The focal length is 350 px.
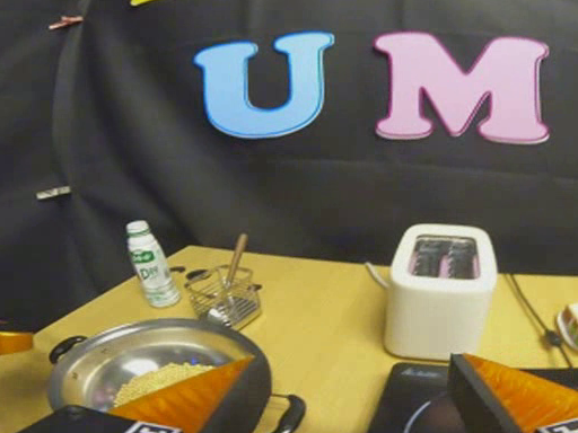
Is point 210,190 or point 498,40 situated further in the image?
point 210,190

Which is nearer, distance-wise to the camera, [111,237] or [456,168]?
[456,168]

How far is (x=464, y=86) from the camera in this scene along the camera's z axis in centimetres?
55.6

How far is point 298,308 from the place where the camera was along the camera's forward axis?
0.531 meters

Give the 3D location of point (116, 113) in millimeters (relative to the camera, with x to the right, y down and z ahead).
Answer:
(-477, -317, 772)

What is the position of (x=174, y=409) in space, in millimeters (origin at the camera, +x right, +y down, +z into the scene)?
(-43, 71, 91)

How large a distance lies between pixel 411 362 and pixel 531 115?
567 millimetres

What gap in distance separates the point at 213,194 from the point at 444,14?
72.2 cm

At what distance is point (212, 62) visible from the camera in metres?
0.737

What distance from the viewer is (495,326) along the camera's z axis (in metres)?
0.410

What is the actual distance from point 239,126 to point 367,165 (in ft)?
1.043

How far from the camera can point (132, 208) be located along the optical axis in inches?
34.85

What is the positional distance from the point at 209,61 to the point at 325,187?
46.8 centimetres

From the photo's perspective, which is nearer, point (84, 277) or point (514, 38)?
point (514, 38)

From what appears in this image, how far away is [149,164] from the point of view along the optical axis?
831 mm

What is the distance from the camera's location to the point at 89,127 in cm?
77.3

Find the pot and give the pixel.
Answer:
(131, 363)

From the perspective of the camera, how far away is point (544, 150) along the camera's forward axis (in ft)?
1.730
